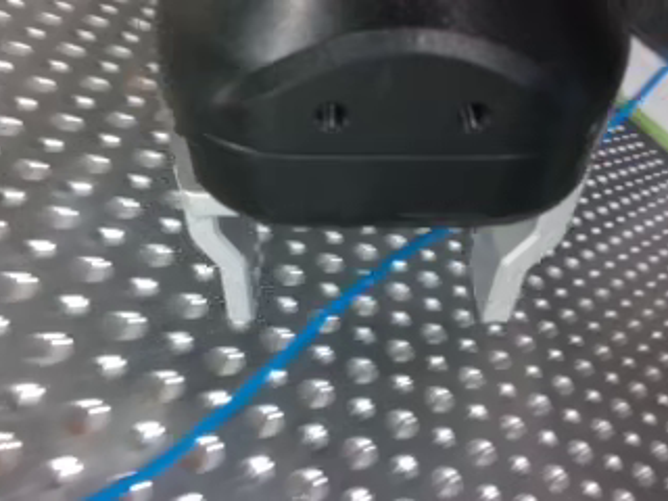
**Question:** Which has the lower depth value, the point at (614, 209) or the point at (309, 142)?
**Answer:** point at (309, 142)

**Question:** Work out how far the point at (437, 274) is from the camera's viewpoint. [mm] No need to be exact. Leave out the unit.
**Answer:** 249

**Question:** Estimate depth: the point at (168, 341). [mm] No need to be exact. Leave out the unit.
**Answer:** 167

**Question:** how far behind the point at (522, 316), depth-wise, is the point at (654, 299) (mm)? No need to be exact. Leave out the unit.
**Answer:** 68

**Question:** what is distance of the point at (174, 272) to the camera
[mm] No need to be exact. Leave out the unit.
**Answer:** 186

